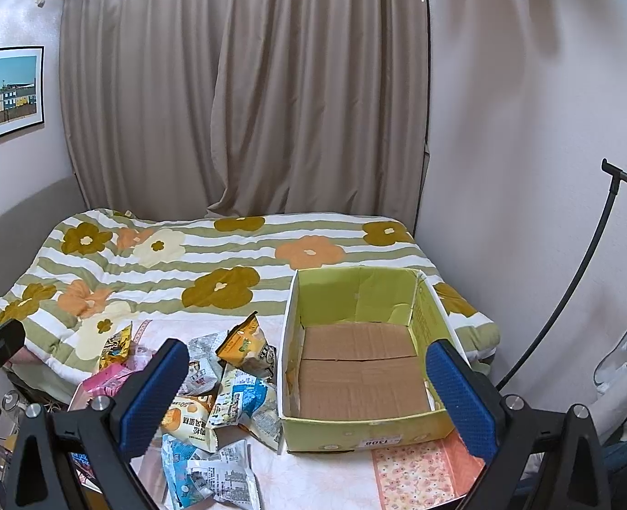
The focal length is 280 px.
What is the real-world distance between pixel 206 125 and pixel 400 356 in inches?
57.52

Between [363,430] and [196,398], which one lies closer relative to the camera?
[363,430]

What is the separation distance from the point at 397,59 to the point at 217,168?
114.2cm

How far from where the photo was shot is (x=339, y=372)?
44.6cm

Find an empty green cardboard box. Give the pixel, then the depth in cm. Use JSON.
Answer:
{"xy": [362, 430], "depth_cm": 27.9}

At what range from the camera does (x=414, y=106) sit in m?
1.291

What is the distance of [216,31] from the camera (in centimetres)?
106.4

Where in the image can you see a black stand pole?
(580, 270)

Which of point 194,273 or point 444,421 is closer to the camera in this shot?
point 444,421

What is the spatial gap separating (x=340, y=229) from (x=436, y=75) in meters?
0.995

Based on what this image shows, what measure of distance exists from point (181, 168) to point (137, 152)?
350mm

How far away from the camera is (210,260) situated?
44.25 inches

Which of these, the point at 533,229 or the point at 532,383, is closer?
the point at 532,383

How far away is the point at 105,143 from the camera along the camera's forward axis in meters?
1.314

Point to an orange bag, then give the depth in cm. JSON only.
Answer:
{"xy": [244, 344], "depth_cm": 39.7}

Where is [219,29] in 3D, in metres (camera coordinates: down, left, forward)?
(-1.199, 0.483, 1.058)

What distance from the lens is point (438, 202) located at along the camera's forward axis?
1.333m

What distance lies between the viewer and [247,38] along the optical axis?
1.110 metres

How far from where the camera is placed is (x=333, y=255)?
3.810 feet

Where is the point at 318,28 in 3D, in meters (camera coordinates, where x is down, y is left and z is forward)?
(-1.176, -0.034, 1.104)
